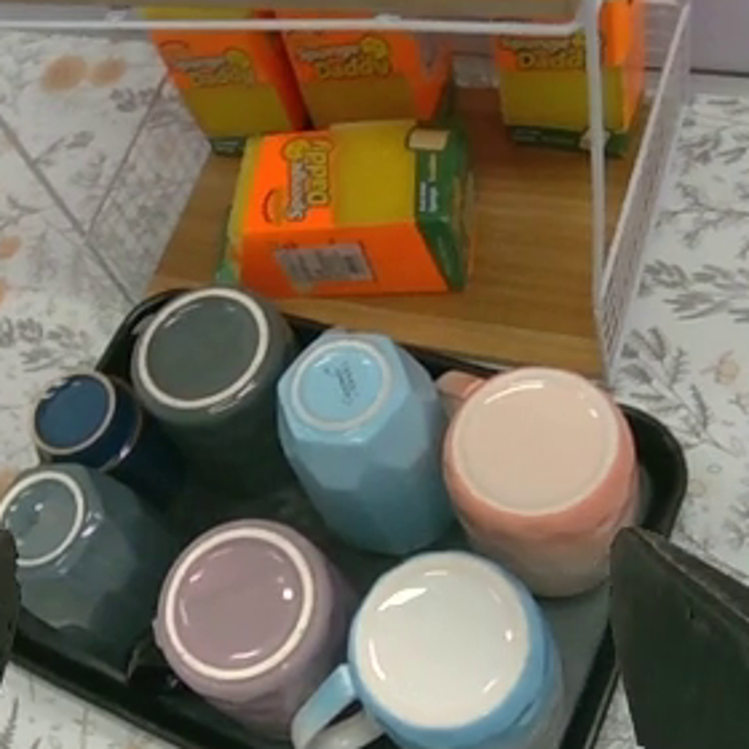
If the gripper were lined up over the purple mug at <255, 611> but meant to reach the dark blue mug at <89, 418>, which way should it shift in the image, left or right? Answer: left
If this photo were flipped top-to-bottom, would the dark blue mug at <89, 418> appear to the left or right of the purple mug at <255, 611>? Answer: left
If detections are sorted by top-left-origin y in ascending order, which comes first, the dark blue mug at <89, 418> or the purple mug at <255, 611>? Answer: the dark blue mug
